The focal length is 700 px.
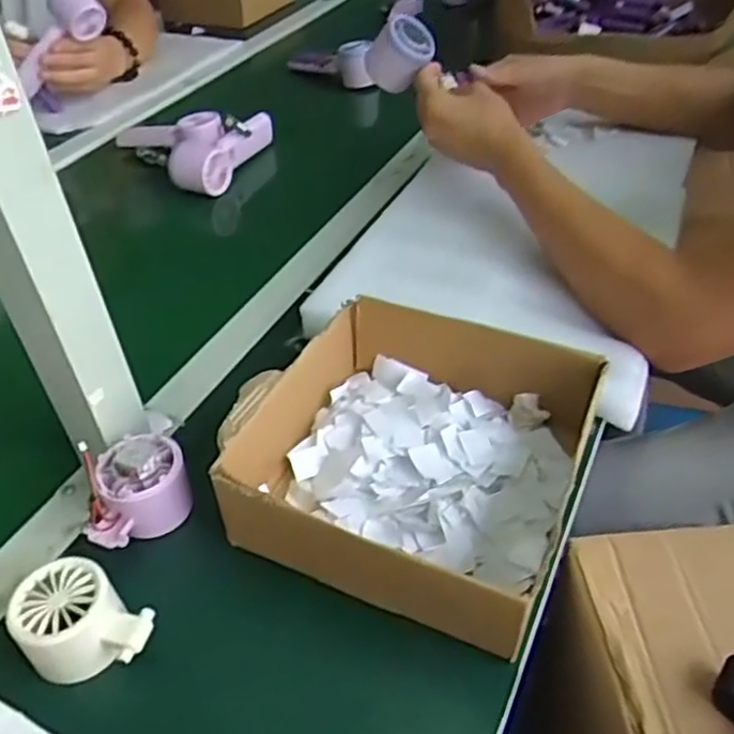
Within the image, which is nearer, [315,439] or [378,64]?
[315,439]

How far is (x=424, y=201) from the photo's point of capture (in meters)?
0.676

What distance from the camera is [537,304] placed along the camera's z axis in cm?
62.6

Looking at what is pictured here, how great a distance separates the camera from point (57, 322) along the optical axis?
0.415m

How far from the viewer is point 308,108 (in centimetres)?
113.4

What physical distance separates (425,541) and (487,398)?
5.50 inches

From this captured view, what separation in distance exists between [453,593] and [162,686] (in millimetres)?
200

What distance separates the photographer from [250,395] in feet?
1.513

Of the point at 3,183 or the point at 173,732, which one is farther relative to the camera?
the point at 173,732

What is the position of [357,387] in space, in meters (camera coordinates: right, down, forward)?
(-0.007, 0.016, 0.550)

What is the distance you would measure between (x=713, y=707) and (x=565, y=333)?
0.304 metres

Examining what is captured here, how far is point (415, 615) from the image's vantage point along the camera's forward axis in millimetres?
413

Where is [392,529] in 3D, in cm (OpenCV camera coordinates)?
(1.6, 10.6, 45.8)

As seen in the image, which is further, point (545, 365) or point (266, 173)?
point (266, 173)

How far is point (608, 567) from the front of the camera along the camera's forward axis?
0.446m

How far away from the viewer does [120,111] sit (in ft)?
3.316

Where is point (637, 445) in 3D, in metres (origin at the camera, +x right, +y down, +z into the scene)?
(0.286, 0.083, 0.741)

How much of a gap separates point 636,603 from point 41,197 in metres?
0.420

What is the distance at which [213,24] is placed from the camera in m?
1.271

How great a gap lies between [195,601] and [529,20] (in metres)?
0.866

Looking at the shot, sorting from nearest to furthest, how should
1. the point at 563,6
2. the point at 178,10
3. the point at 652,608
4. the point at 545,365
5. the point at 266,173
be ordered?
the point at 652,608 < the point at 545,365 < the point at 266,173 < the point at 563,6 < the point at 178,10

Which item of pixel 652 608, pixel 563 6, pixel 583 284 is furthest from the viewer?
pixel 563 6

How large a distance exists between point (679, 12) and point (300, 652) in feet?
3.249
